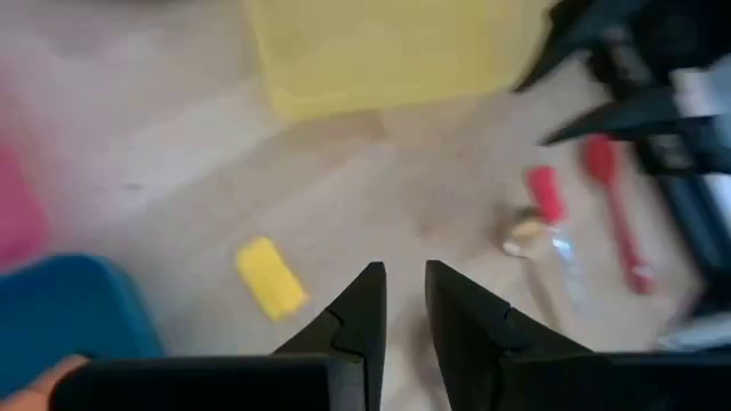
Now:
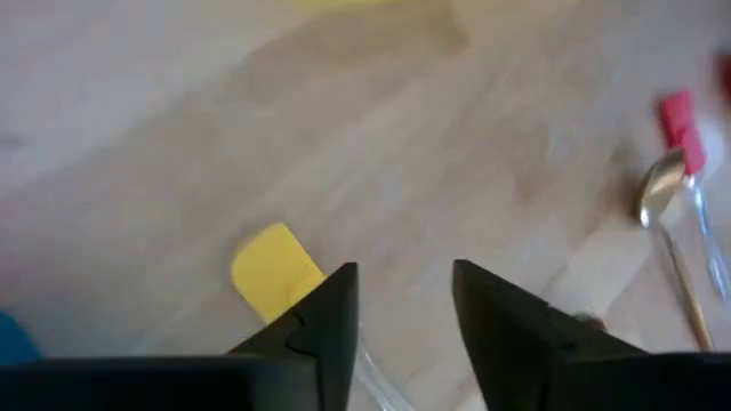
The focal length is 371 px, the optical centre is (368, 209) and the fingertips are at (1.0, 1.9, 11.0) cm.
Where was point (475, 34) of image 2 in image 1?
[394, 132]
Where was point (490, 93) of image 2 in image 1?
[402, 167]
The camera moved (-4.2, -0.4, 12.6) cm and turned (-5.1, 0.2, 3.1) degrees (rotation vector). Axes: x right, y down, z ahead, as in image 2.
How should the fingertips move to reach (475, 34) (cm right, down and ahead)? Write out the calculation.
Match in image 1: (394, 132)
Lens distortion: small
With the camera's turn undone = (394, 132) rotated by (5.1, -0.2, -3.1) degrees = (388, 96)
Shift in x = 388 - 475 = -87 px
Pixels from centre = 388 - 368 = 20 px
Depth = (focal length * move right - pixels from centre * move ahead) / shift = (371 * (-4.2) - 20 * 12.6) / (-87) = (-1558.2 - 252) / (-87) = -1810.2 / (-87) = 20.8 cm
Right of the camera = (x - centre x) * depth / focal length = (475 - 368) * 20.8 / 371 = 6.0 cm
Down from the camera = (y - centre y) * depth / focal length = (34 - 209) * 20.8 / 371 = -9.8 cm
From the fingertips = (right, down, depth) - fingertips = (6.0, -9.8, 20.8) - (1.0, 1.9, 11.0) = (5.0, -11.7, 9.8) cm
Between the fingers? no
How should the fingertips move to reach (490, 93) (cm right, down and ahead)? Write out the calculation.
Match in image 1: (402, 167)
Lens distortion: small
With the camera's turn undone = (402, 167) rotated by (5.1, -0.2, -3.1) degrees = (398, 131)
Shift in x = 398 - 490 = -92 px
Pixels from centre = 398 - 368 = 30 px
Depth = (focal length * move right - pixels from centre * move ahead) / shift = (371 * (-4.2) - 30 * 12.6) / (-92) = (-1558.2 - 378) / (-92) = -1936.2 / (-92) = 21.0 cm
Right of the camera = (x - centre x) * depth / focal length = (490 - 368) * 21.0 / 371 = 6.9 cm
Down from the camera = (y - centre y) * depth / focal length = (93 - 209) * 21.0 / 371 = -6.6 cm
From the fingertips = (right, down, depth) - fingertips = (6.9, -6.6, 21.0) - (1.0, 1.9, 11.0) = (5.9, -8.5, 10.0) cm
Between the fingers? no
